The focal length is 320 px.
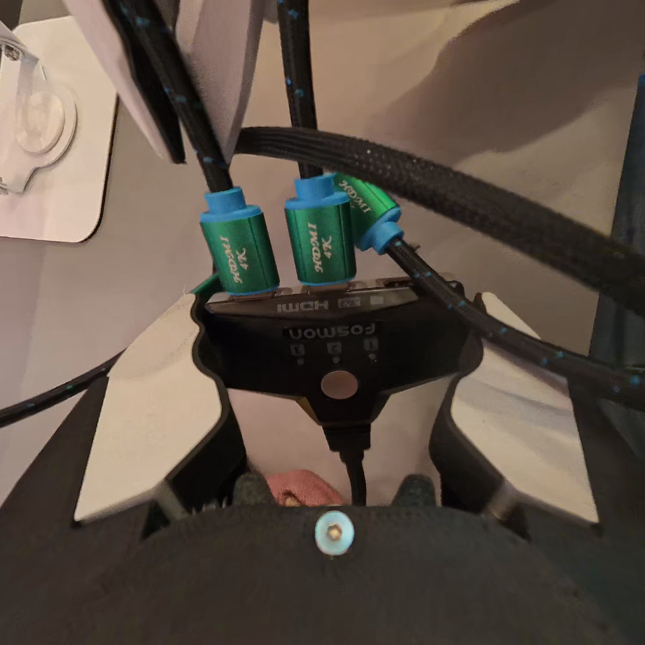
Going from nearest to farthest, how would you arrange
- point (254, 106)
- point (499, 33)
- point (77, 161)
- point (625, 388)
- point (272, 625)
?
point (272, 625), point (625, 388), point (499, 33), point (254, 106), point (77, 161)

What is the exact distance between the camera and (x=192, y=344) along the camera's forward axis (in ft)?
0.313

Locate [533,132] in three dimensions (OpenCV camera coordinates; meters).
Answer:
(0.138, -0.124, 0.196)

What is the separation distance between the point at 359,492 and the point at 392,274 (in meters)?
0.140

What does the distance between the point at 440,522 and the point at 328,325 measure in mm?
69

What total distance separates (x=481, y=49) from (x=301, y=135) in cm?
22.0

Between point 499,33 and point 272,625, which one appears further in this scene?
point 499,33

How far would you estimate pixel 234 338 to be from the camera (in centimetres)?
11.6

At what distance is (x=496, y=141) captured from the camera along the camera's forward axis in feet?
0.665

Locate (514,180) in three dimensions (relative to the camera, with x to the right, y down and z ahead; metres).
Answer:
(0.127, -0.094, 0.199)

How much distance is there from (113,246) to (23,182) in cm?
13.0

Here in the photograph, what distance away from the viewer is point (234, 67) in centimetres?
8.0

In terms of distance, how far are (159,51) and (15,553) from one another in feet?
0.339

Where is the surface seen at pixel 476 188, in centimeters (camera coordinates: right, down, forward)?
(2.9, -2.5, 5.8)

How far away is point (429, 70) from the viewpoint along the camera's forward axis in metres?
0.217

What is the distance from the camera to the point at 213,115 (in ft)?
0.278

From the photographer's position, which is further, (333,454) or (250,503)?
(333,454)

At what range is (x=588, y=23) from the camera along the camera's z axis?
0.187 m

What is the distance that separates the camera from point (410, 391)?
218 mm

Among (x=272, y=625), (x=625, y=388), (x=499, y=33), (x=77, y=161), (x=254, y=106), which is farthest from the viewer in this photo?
(x=77, y=161)

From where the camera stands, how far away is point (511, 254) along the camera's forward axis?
0.199 m

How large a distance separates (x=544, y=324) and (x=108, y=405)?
0.733ft

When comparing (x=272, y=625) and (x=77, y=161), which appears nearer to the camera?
(x=272, y=625)
